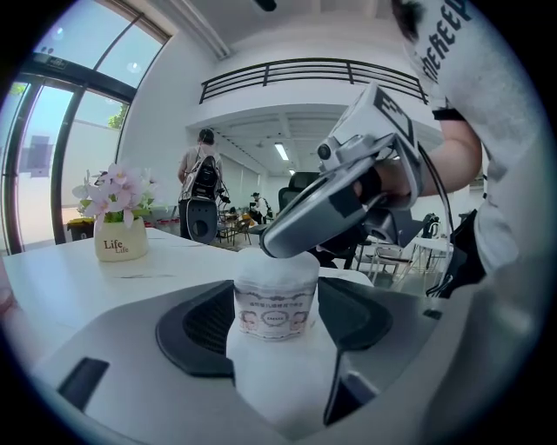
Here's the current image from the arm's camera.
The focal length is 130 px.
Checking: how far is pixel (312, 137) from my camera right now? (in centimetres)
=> 285.4
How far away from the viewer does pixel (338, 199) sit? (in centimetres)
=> 8.1
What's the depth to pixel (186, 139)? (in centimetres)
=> 213.0
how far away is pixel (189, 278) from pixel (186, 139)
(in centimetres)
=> 309.2
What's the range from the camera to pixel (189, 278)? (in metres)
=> 0.179
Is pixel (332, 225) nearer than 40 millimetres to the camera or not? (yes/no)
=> no
